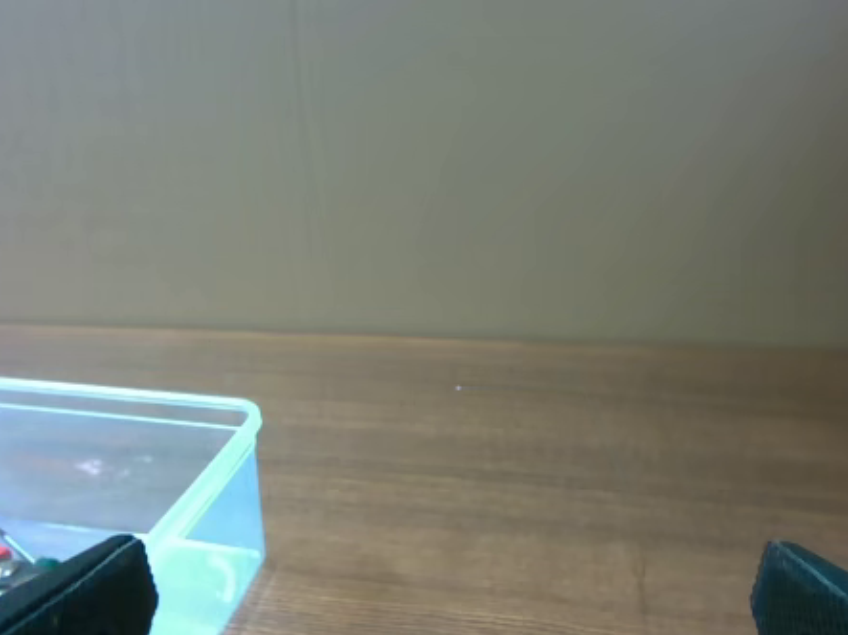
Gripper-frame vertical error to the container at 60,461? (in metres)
down by 0.147 metres

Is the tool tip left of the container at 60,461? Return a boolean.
false

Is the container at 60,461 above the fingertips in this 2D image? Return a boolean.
true

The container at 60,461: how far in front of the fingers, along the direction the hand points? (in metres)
about 0.232 metres

